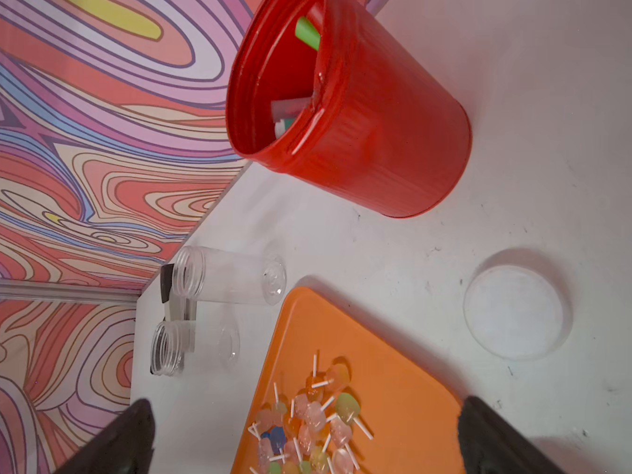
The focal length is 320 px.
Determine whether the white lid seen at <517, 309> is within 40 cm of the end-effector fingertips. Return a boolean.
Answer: true
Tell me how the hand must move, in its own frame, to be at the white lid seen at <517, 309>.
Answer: right by 12.6 cm, then down by 3.6 cm, then forward by 9.2 cm
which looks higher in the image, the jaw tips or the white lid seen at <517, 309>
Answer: the white lid seen at <517, 309>
